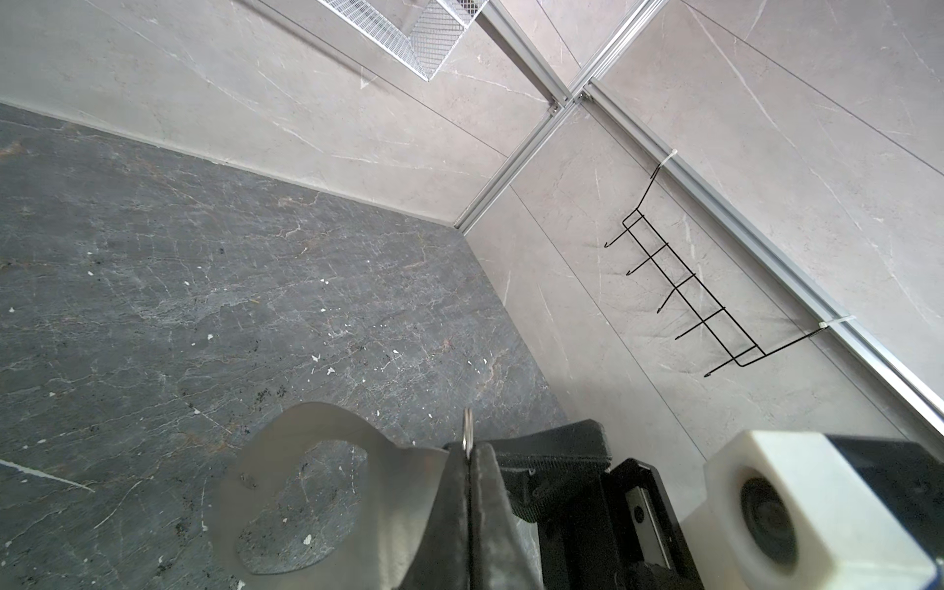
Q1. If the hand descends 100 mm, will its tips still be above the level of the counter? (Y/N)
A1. Y

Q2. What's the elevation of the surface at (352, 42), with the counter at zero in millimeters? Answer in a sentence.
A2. Measured up from the counter, the surface at (352, 42) is at 242 mm.

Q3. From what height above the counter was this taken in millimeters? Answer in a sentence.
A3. The camera is 381 mm above the counter.

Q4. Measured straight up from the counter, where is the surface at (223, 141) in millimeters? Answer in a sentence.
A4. The surface at (223, 141) is 17 mm above the counter.

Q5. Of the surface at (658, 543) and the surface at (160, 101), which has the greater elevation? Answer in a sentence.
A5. The one that's higher is the surface at (658, 543).

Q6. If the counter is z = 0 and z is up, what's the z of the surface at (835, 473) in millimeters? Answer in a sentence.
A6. The surface at (835, 473) is 373 mm above the counter.

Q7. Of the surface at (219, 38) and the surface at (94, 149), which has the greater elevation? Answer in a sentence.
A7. The one that's higher is the surface at (219, 38).

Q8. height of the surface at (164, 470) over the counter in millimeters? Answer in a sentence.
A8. Relative to the counter, the height of the surface at (164, 470) is 0 mm.

